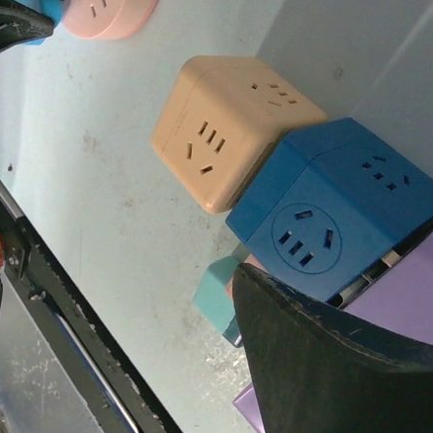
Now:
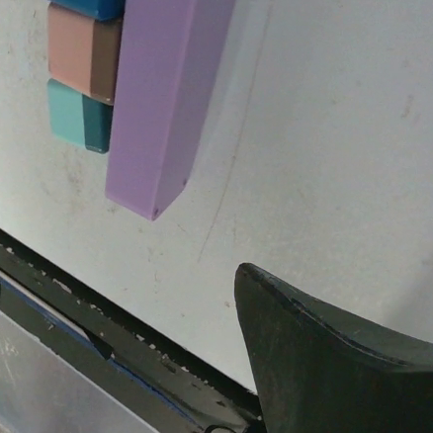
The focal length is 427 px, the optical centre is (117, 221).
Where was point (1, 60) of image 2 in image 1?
[161, 200]
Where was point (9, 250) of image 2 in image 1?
[92, 327]
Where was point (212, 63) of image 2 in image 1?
hidden
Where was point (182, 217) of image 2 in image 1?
hidden
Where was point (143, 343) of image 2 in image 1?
out of view
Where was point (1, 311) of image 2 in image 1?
[59, 361]
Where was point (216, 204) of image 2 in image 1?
hidden
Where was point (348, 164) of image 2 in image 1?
out of view
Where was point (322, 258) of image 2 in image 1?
out of view
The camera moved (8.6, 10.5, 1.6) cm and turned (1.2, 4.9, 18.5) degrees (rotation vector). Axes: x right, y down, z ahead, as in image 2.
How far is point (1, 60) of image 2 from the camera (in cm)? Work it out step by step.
Match in image 1: (161, 200)
Lens distortion: small
Without the rotation = (161, 200) rotated by (-1.2, -4.9, -18.5) degrees = (117, 202)
Shift in y = 202 - 60 = 142 px
Pixels from centre = 202 - 221 = -19 px
Depth = (focal length × move down - pixels from centre × move ahead) / shift = (427 × 10.5 - (-19) × 1.6) / 142 = (4483.5 - (-30.4)) / 142 = 4513.9 / 142 = 31.8 cm
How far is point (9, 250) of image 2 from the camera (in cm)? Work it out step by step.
Match in image 1: (92, 327)
Lens distortion: small
Without the rotation = (92, 327) rotated by (-1.2, -4.9, -18.5) degrees = (92, 345)
Shift in y = 345 - 250 = 95 px
Pixels from centre = 345 - 221 = 124 px
Depth = (focal length × move down - pixels from centre × move ahead) / shift = (427 × 10.5 - 124 × 1.6) / 95 = (4483.5 - 198.4) / 95 = 4285.1 / 95 = 45.1 cm
